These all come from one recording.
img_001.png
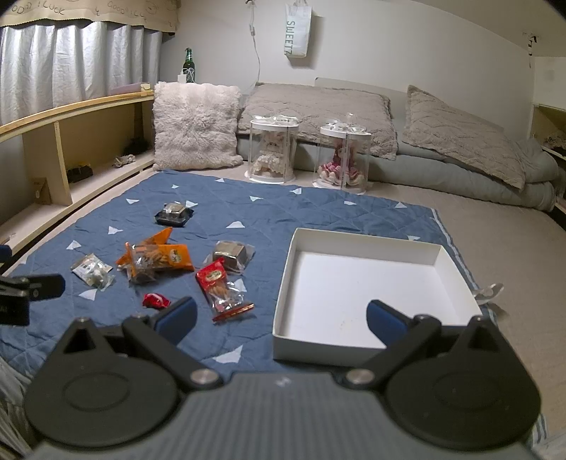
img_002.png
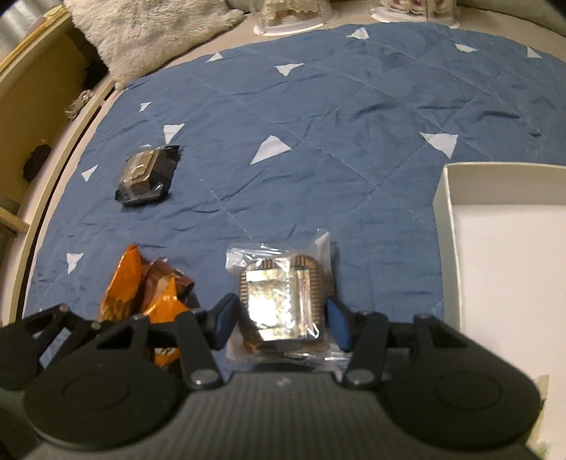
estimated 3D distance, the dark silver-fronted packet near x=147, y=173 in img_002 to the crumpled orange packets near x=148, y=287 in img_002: 0.131 m
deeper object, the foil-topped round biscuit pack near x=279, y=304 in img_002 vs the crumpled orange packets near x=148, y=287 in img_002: The crumpled orange packets
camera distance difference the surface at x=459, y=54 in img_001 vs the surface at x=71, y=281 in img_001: 0.569 m
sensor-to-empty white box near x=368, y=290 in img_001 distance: 0.440 m
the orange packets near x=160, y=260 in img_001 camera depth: 0.418 m
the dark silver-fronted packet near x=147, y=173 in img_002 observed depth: 0.266 m
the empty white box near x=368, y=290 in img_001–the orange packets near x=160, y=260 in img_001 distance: 0.368 m
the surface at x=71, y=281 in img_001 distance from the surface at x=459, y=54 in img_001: 1.842 m
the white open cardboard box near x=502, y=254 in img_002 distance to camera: 0.153 m
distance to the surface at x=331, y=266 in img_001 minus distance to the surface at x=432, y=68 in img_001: -0.521 m
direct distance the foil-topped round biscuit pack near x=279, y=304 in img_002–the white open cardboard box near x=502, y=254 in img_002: 0.176 m
